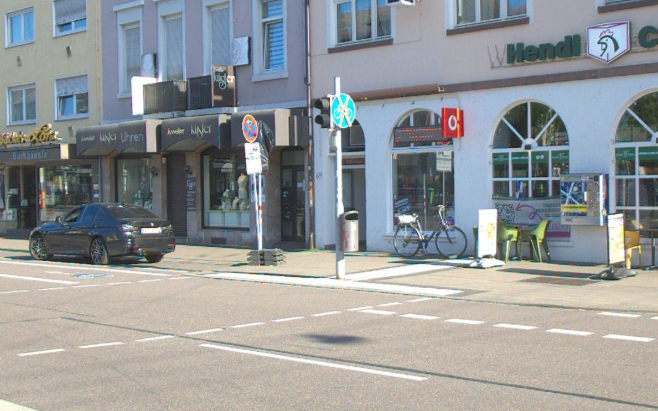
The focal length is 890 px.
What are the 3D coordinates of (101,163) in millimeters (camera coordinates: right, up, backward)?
(-7905, 1390, -31121)

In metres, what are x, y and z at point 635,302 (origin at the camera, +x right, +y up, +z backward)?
(4.21, -1.26, -12.26)

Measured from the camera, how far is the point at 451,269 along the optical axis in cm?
1686

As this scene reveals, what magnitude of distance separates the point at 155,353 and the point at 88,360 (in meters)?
0.64

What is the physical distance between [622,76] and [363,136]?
769 centimetres

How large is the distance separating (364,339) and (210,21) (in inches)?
769

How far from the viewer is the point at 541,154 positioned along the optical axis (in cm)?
1979

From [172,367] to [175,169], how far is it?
2119 cm

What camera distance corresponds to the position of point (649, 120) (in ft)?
59.4

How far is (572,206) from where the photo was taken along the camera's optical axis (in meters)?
18.8

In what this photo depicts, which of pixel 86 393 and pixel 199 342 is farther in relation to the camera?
pixel 199 342

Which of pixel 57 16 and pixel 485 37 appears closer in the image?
pixel 485 37

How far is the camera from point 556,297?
41.9 feet

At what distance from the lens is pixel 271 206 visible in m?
25.8

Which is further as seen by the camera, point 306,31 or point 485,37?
point 306,31

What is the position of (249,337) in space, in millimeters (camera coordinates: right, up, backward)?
(-845, -1337, -9550)

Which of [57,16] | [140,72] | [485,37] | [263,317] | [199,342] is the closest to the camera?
[199,342]

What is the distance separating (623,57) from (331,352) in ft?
40.0

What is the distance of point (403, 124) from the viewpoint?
22.3m

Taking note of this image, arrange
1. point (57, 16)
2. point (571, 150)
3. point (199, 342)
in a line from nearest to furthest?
point (199, 342), point (571, 150), point (57, 16)

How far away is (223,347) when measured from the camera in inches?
353

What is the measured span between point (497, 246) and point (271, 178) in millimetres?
7754

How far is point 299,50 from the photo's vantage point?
80.7 ft
